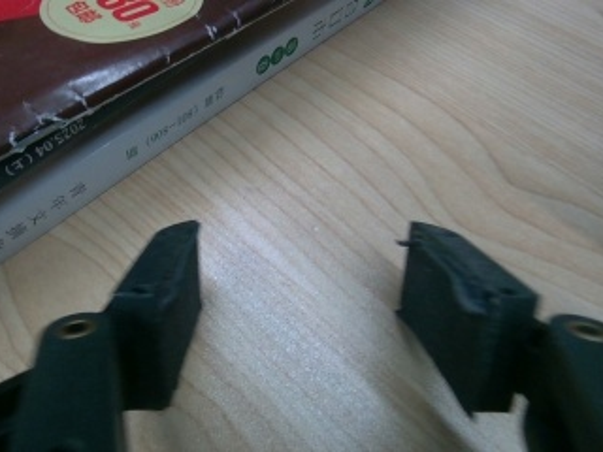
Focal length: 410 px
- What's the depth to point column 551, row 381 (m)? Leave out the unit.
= 0.06
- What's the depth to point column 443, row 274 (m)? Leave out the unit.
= 0.08
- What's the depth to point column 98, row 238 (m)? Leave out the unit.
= 0.12
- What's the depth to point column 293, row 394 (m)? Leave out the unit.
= 0.10
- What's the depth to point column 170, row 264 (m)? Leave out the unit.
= 0.08
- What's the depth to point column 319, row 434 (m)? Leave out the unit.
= 0.09
